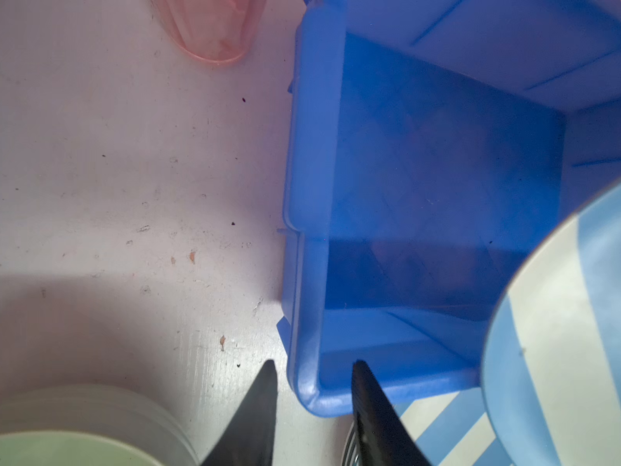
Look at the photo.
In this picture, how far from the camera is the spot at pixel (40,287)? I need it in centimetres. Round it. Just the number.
16
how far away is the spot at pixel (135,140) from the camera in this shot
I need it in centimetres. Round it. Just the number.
17
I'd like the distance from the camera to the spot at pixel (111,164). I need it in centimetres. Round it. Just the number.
17
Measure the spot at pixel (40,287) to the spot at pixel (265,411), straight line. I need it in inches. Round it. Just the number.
7
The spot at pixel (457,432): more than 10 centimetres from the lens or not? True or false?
True
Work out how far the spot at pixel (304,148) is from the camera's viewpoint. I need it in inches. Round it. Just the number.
4
